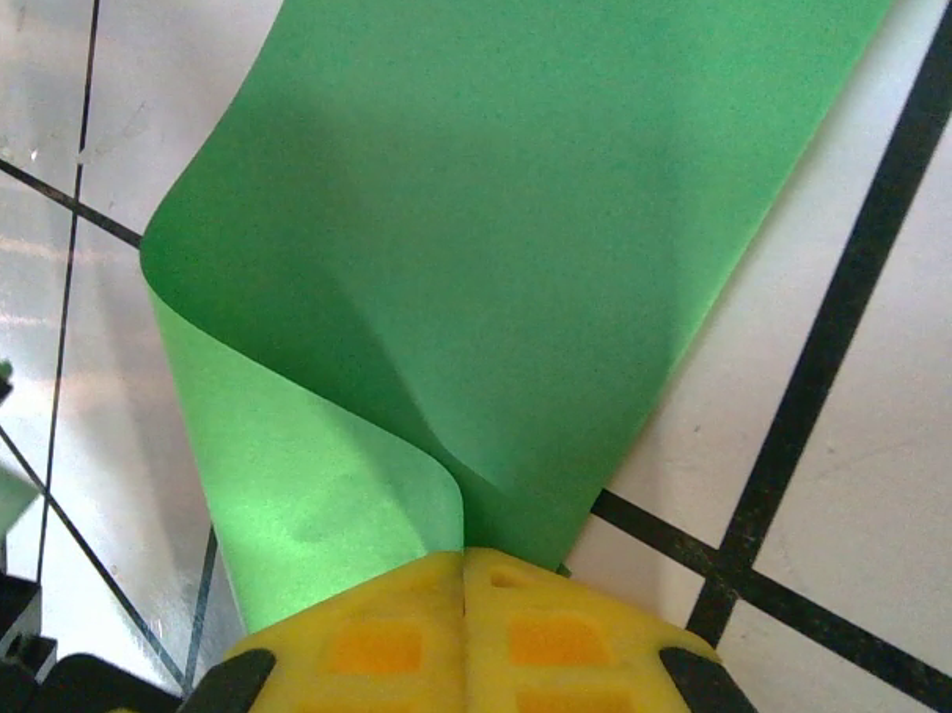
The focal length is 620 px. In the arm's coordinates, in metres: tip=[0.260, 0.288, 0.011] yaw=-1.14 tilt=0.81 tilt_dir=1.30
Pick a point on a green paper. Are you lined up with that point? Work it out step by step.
Green paper: at (472, 203)
Spot straight below the gripper: (475, 578)
Error right in the image ≈ 0.003 m
Error up in the image ≈ 0.057 m
Image right, in the arm's axes = (cos(yaw), sin(yaw)) = (cos(-1.14), sin(-1.14)) = (0.418, -0.909)
Image up, in the arm's axes = (-sin(yaw), cos(yaw)) = (0.909, 0.418)
Move = error right × image right + error up × image up = 0.003 × (0.418, -0.909) + 0.057 × (0.909, 0.418) = (0.053, 0.021) m
New position = tip + move = (0.260, 0.288) + (0.053, 0.021) = (0.313, 0.309) m
Length of the move = √(0.053² + 0.021²) = 0.057 m
Lined up (within 0.02 m)? 0.057 ≥ 0.02, so no
